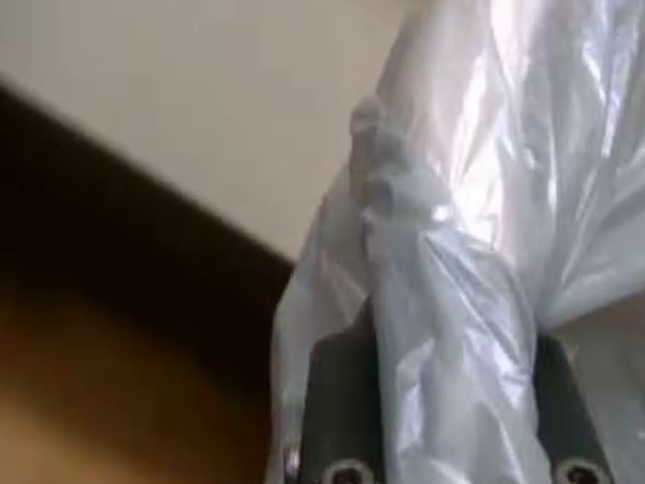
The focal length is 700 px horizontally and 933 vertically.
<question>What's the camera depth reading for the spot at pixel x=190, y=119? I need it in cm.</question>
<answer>30.3</answer>
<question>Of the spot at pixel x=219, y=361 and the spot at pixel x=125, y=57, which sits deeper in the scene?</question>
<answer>spot at pixel x=219, y=361</answer>
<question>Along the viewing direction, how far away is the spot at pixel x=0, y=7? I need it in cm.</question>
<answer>29.2</answer>
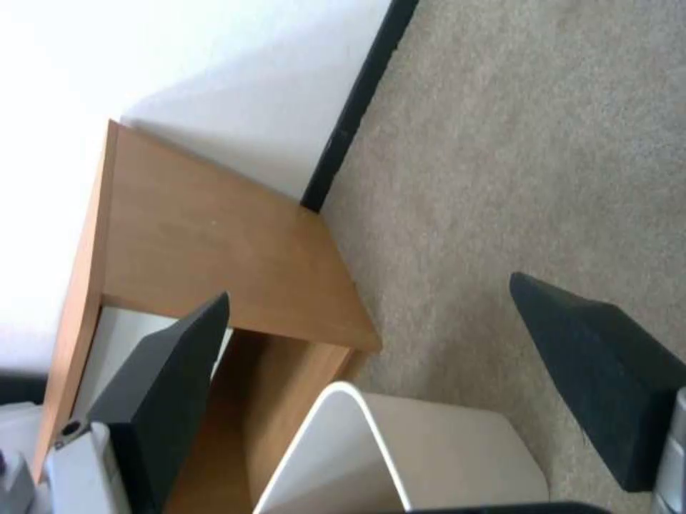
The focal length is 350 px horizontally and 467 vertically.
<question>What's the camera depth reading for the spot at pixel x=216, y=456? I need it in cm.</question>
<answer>72.8</answer>
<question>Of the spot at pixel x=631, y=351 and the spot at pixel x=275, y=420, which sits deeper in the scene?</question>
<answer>spot at pixel x=275, y=420</answer>
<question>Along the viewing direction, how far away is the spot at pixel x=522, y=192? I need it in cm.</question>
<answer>47.2</answer>
